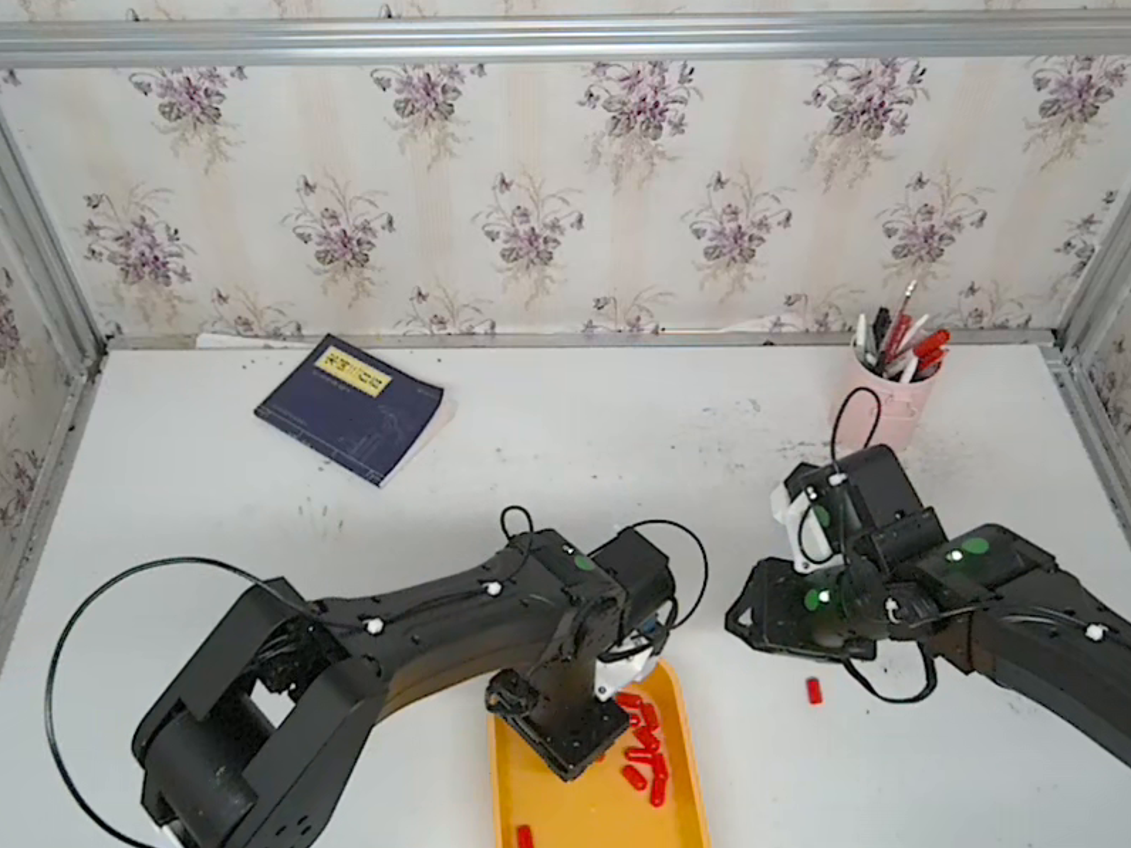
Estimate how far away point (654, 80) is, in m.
1.033
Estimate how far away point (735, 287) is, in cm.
123.8
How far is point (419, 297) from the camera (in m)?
1.225
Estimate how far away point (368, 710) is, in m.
0.492
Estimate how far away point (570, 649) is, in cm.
68.1
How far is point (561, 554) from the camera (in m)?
0.693
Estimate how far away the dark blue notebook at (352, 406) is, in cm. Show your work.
Endpoints: (324, 455), (380, 358)
True span ≈ 12.8 cm
Apparent span = √((380 - 324)² + (455 - 358)²) = 112 px
Focal length ≈ 1040 px
Distance = focal length · true span / apparent span = 1040 · 12.8 / 112 = 118.9 cm
